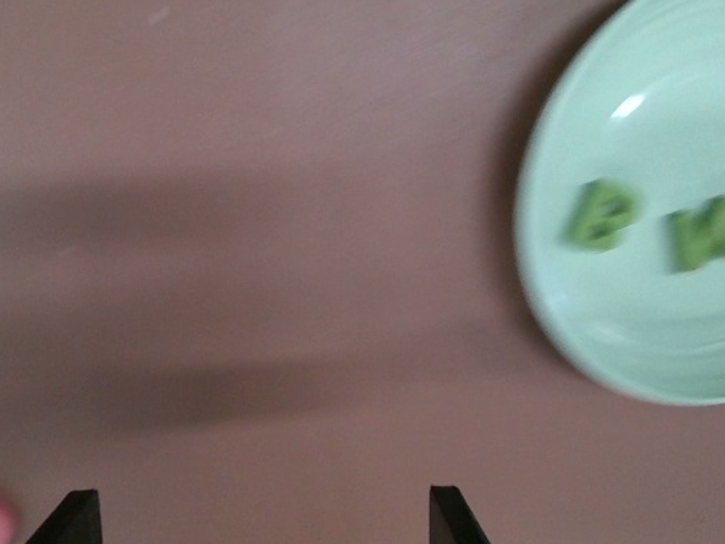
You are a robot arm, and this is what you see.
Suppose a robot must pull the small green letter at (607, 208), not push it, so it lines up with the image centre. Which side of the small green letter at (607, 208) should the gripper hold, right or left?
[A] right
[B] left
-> B
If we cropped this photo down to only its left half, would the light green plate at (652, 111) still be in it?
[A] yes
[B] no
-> B
